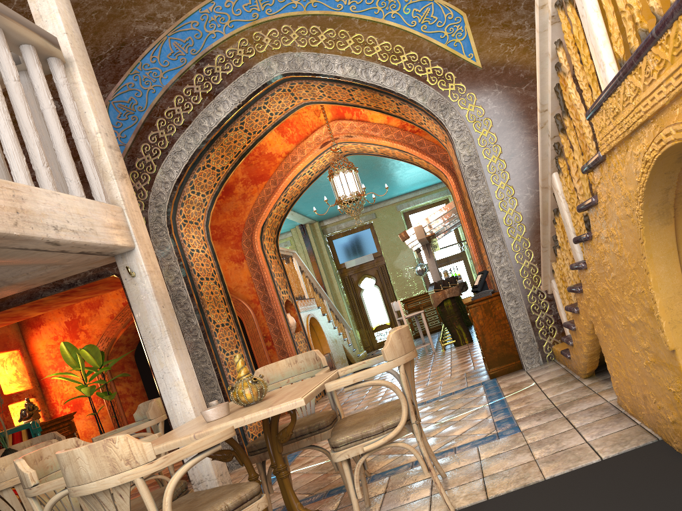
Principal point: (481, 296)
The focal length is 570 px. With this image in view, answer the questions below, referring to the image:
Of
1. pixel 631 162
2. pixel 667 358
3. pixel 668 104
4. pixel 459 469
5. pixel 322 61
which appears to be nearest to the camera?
pixel 668 104

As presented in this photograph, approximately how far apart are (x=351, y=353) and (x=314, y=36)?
9.32 meters

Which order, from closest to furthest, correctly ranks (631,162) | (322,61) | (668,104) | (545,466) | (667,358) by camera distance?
(668,104)
(631,162)
(667,358)
(545,466)
(322,61)

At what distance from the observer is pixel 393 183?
616 inches

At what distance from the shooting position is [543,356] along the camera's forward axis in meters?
7.17

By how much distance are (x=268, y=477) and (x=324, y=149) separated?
717cm

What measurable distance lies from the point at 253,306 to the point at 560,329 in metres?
5.86

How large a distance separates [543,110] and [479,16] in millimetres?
3803

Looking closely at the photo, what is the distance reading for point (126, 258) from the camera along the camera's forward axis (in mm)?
4830

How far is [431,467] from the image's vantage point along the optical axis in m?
3.53

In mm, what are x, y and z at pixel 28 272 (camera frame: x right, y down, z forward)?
(-3622, -191, 4567)

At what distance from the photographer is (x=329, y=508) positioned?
14.1 ft

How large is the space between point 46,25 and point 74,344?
7.01 meters

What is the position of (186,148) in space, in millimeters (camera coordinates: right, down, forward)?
(-3531, -1771, 6808)

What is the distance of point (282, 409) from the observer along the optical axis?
123 inches

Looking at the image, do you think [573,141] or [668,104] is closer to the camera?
[668,104]

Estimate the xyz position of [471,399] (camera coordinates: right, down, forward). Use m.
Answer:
(-0.05, 1.18, 6.44)

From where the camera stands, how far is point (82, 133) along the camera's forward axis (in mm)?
4596

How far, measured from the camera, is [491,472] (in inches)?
155

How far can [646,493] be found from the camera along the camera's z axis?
9.65ft

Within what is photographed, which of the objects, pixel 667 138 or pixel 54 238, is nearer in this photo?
pixel 667 138

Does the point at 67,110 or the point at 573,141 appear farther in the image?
the point at 67,110

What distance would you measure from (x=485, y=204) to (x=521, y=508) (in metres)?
4.41
